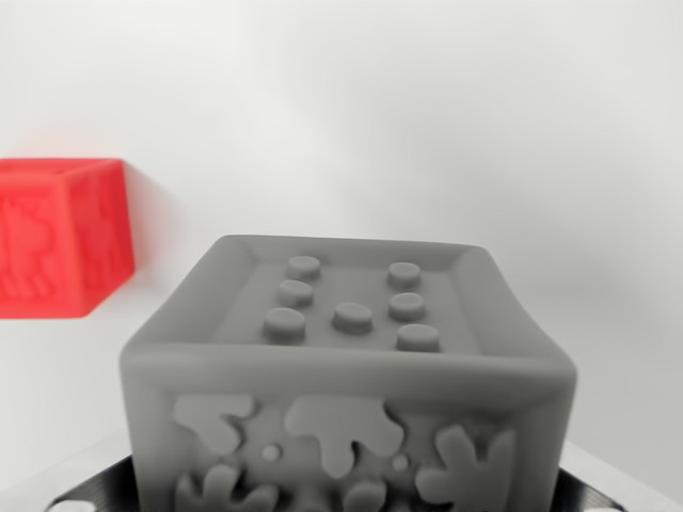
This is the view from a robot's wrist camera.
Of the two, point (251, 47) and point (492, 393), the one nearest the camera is point (492, 393).
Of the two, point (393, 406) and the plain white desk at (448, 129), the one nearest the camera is point (393, 406).
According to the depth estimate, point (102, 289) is 0.221 meters from the camera.
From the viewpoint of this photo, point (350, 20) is 0.224 meters away.
